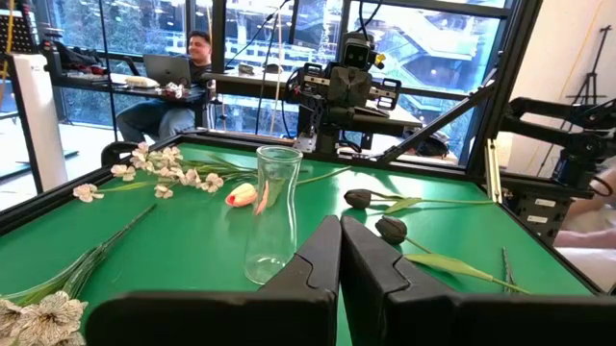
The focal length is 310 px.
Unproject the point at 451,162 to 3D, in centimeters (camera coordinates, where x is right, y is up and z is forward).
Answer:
(37.8, 3.6, 83.4)

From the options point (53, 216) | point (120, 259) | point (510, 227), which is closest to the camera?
point (120, 259)

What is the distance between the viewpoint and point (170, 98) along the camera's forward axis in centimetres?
193.6

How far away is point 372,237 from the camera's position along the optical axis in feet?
0.279

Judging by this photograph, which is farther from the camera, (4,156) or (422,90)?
(422,90)

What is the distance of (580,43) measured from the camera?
2.692 metres

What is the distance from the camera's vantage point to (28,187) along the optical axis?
7.137 ft

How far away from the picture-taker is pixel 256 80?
3.524ft

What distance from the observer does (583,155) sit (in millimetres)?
716

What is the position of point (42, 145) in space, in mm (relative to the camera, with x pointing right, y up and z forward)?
(-1607, 184, 1845)

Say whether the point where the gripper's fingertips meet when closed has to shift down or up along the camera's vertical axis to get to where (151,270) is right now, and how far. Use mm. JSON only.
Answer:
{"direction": "down", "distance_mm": 88}

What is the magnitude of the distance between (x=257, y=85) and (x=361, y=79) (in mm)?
613

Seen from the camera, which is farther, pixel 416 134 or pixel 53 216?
pixel 416 134

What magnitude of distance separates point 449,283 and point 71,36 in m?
3.961

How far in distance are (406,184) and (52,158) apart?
217.6 centimetres

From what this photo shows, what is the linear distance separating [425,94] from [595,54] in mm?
1428

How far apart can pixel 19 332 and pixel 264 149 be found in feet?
0.777

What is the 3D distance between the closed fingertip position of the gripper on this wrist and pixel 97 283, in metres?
0.330

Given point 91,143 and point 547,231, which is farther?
point 91,143

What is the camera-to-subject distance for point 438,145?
126.20 inches

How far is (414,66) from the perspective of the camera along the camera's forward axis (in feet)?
10.990

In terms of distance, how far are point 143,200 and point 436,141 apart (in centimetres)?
315.1

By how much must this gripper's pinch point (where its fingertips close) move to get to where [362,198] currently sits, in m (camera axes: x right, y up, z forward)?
(0.079, -0.020, 0.436)

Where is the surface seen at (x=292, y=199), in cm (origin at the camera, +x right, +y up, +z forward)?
(-2.0, -2.5, 33.3)

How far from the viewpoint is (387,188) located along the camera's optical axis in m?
0.661

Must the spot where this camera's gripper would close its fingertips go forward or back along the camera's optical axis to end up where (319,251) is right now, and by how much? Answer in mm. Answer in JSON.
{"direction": "back", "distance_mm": 34}

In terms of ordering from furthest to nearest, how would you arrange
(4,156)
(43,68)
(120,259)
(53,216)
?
1. (4,156)
2. (43,68)
3. (53,216)
4. (120,259)
